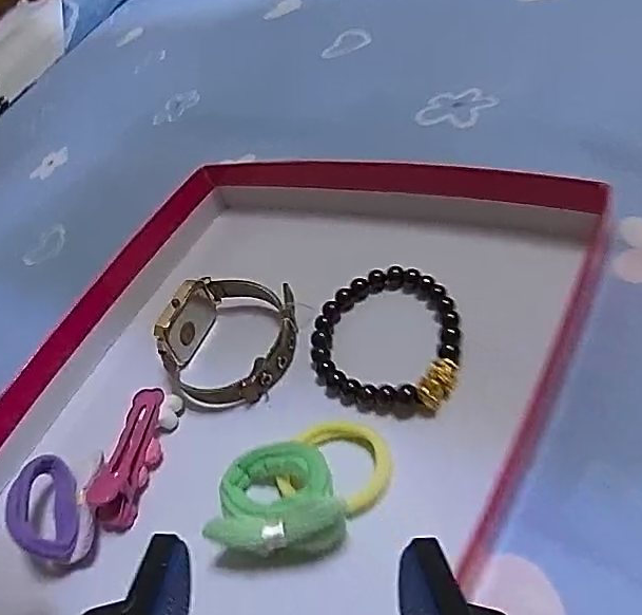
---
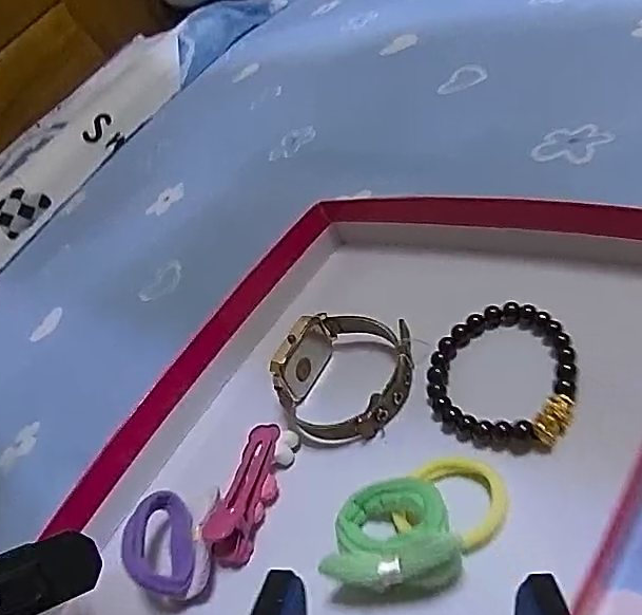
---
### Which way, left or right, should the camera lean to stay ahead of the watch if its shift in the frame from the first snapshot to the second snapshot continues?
Right

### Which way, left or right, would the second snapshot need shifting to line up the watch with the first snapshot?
Left

